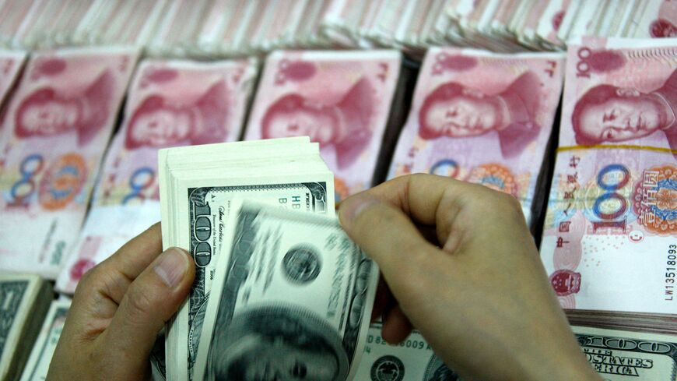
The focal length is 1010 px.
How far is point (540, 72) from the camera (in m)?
0.466
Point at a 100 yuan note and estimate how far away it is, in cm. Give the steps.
Pixel: (148, 132)
Edge pixels: (57, 286), (220, 61)
Size in the image = √((220 − 57)² + (286 − 61)²) = 278 px
Real size ≈ 14.0 cm
Depth = focal length × real size ÷ size in the image = 1010 × 14.0 ÷ 278 = 50.9 cm
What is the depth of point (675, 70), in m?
0.435
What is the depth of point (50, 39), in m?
0.573
